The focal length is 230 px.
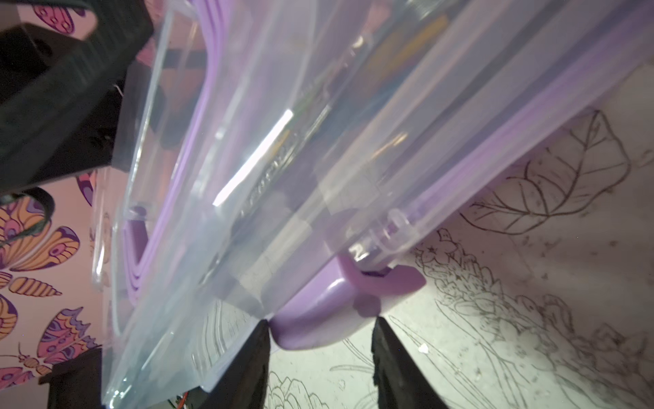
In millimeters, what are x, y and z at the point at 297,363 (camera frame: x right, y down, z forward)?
(-21, 136, 205)

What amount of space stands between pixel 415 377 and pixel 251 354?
0.050m

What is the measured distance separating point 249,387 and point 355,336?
11.5 cm

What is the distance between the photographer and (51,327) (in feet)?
1.601

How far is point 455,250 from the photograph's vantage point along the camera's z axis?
0.126m

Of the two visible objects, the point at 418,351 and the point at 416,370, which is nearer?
the point at 416,370

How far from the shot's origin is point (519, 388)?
0.344ft

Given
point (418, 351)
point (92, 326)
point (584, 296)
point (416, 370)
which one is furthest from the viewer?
point (92, 326)

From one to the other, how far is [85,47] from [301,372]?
0.759 feet

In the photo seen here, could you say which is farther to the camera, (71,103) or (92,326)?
(92,326)

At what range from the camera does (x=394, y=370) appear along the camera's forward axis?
69 millimetres

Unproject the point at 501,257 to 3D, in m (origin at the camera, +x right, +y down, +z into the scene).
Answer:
(0.088, 0.026, 0.112)

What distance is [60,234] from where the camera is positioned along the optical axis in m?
0.459

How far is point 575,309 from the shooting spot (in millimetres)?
95

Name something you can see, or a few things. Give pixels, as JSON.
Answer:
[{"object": "purple latch", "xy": [385, 284]}]

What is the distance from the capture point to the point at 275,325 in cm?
9.3

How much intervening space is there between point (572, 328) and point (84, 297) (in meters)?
0.769

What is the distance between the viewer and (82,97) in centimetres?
7.3
